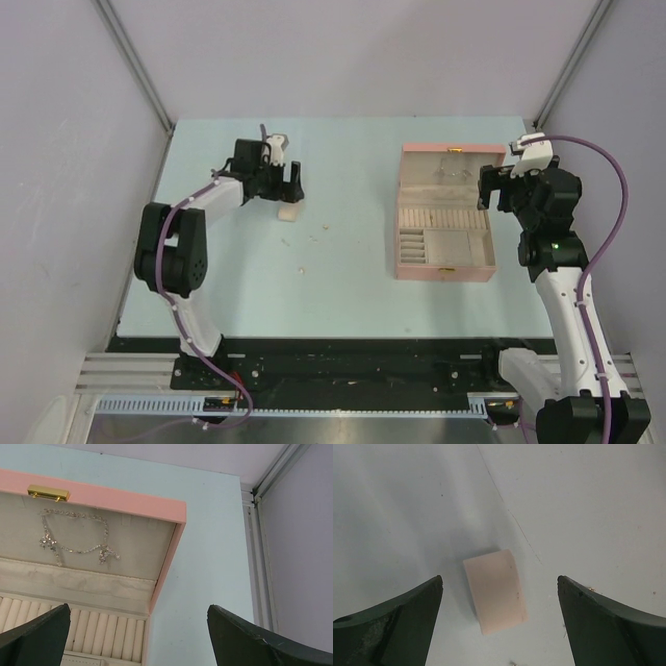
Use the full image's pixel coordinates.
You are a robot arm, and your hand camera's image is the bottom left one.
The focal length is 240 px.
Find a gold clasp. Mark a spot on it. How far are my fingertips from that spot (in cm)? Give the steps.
Where the fingertips would meet: pixel (138, 609), depth ~ 14.9 cm
Gold clasp: pixel (49, 493), depth ~ 19.1 cm
Forward = object depth - fingertip depth = 19.1 - 14.9 = 4.2 cm
Right of the fingertips ~ -7.2 cm
Down from the fingertips ~ -8.9 cm
Distance = sqrt(forward**2 + right**2 + down**2) = sqrt(4.2**2 + (-7.2)**2 + (-8.9)**2) = 12.2 cm
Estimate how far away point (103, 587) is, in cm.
31.7
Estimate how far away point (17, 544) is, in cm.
27.2
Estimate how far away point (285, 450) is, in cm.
49.8
